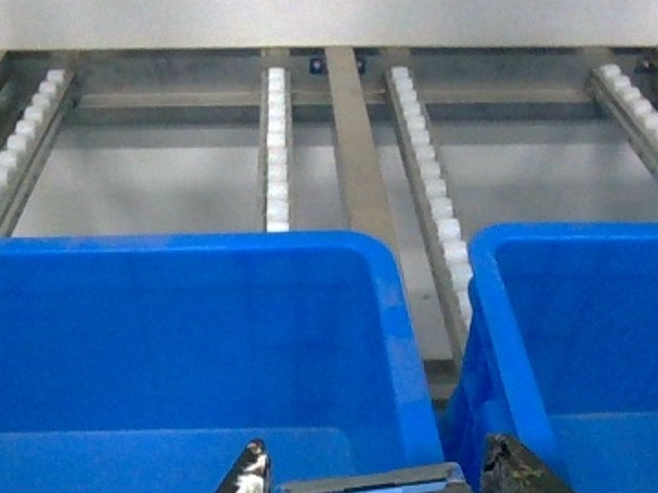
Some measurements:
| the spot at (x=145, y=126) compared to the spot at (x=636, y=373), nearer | spot at (x=636, y=373) |
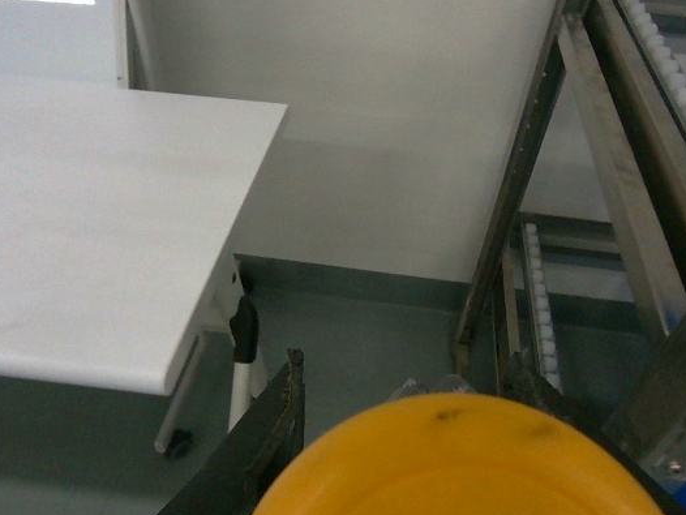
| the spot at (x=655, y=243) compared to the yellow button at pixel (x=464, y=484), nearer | yellow button at pixel (x=464, y=484) |
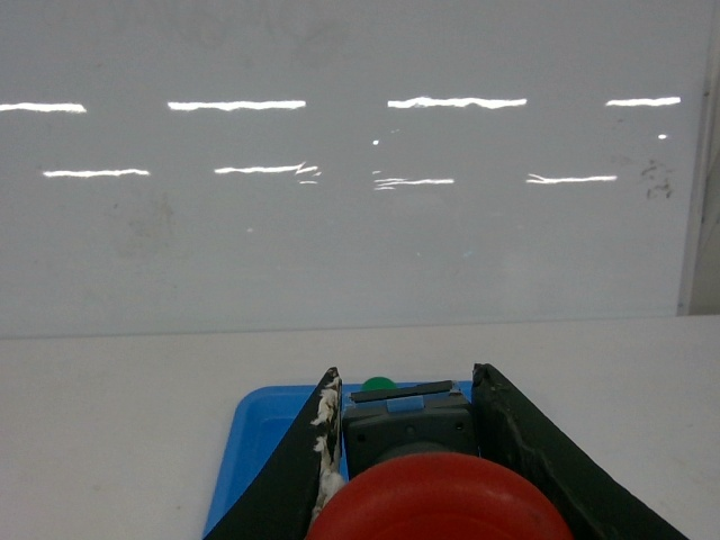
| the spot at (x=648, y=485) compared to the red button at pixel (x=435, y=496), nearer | red button at pixel (x=435, y=496) |
